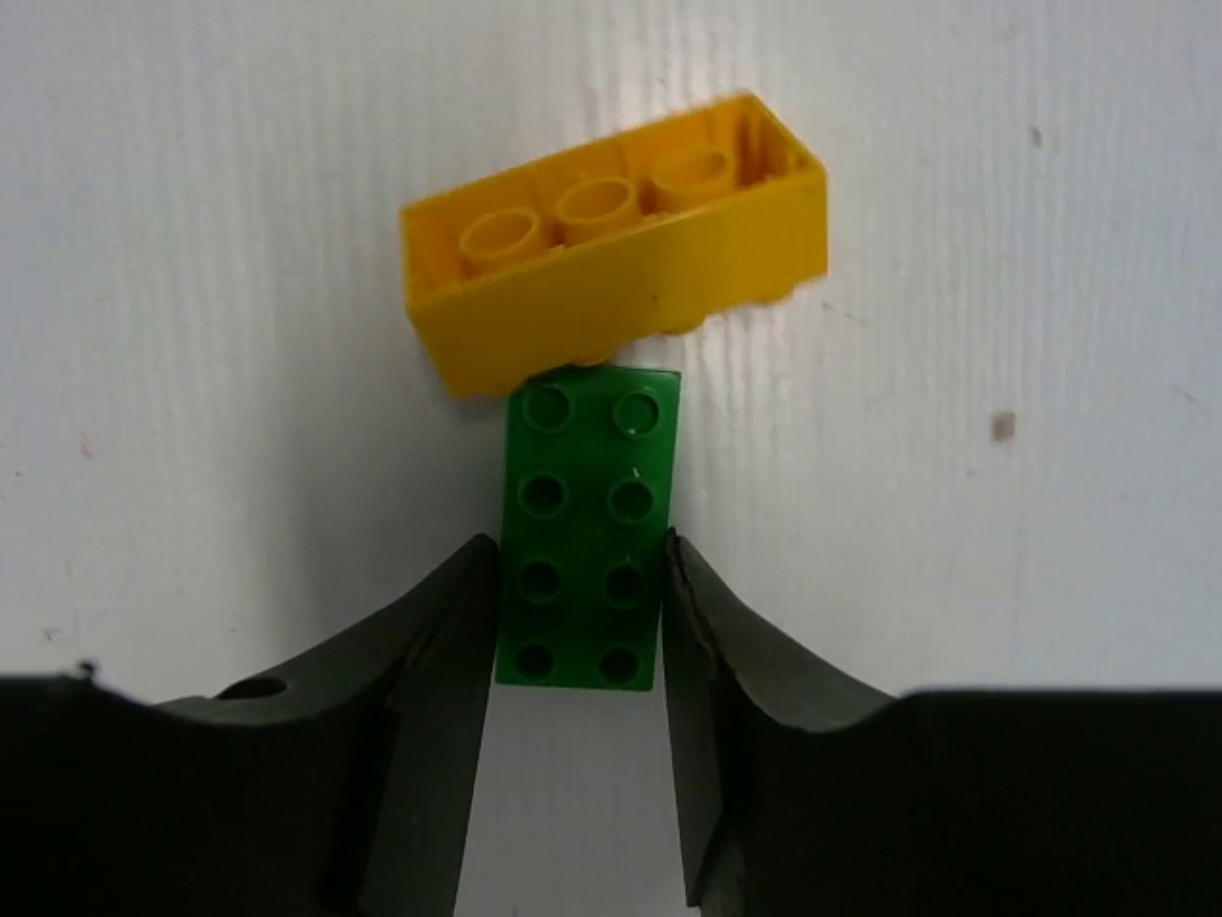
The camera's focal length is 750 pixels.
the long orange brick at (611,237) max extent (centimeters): 6.4
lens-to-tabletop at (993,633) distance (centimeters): 15.8
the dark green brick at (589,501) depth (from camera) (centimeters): 13.5
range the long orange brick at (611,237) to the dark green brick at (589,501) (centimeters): 4.9
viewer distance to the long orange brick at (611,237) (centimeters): 10.6
